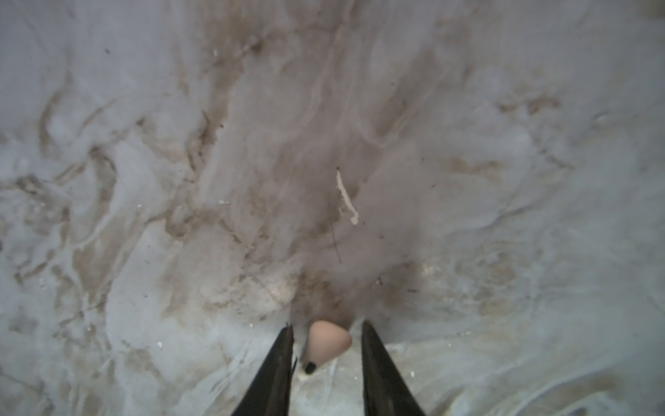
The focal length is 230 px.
Prompt: The point at (88,365) closer than the point at (183,91)?
Response: No.

Prompt: Taking 8 inches as the threshold, is the point at (322,394) beyond it from the camera?
Response: No.

Prompt: How much distance separates the camera from the point at (218,241) (inches)? No need to be exact. Spell it out.
Response: Four inches.

Prompt: How far is the point at (117,240) from me, looking through this camera (inches)? No need to be exact. Spell it out.
Response: Four inches.

Prompt: If I'm looking through this camera, how far away is the point at (329,176) (inches)? No need to be exact. Spell it out.
Response: Three inches.

Prompt: So is the point at (236,129) further from the camera than 5 inches, would you say?
Response: No.

